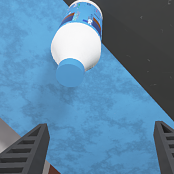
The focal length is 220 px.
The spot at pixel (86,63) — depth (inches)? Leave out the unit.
10.1
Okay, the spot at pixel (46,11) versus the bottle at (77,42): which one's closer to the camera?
bottle at (77,42)
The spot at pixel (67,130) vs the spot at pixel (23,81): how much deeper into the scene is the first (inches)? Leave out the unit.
3.2
